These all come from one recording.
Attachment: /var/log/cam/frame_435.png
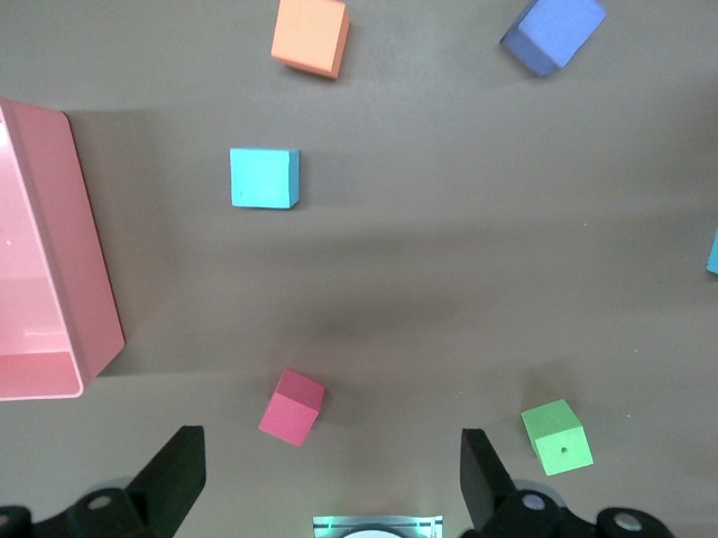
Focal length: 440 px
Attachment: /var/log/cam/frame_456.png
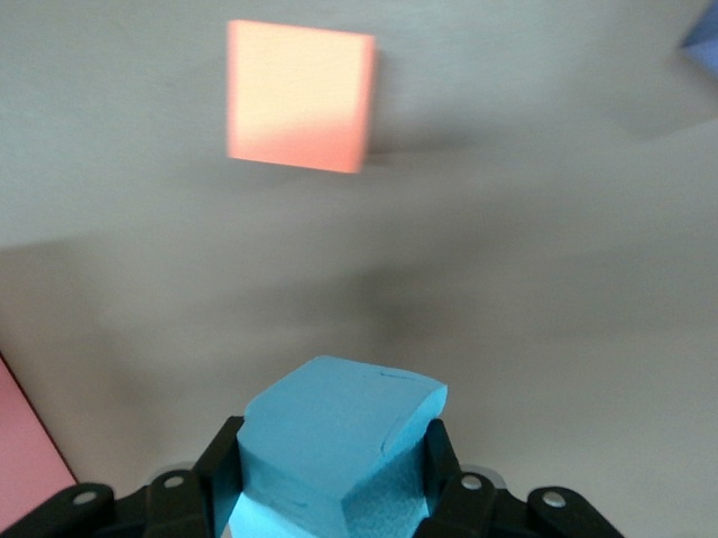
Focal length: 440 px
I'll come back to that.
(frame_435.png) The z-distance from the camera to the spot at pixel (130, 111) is 49 cm.
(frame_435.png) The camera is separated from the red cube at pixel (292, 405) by 53 cm.
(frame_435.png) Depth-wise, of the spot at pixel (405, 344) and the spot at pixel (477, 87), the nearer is the spot at pixel (477, 87).
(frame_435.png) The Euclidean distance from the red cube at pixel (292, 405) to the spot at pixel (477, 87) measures 42 cm.
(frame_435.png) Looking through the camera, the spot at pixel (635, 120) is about 48 cm away.
